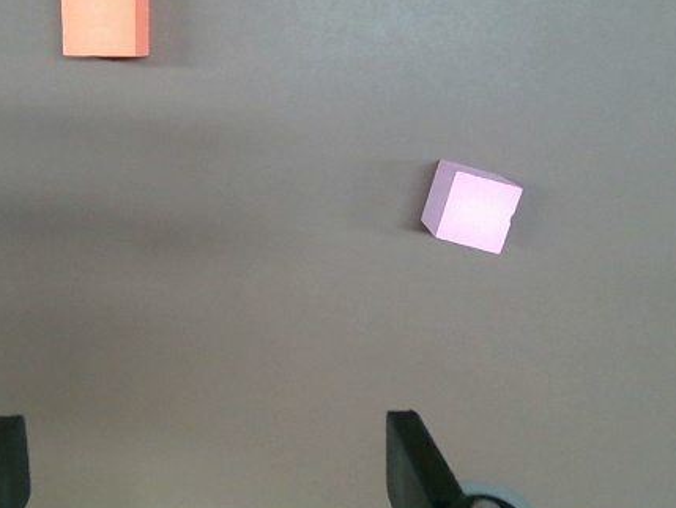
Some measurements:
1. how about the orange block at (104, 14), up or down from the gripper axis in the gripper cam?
up
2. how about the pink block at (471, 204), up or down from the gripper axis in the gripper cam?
up
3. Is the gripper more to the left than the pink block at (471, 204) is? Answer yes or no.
Yes.
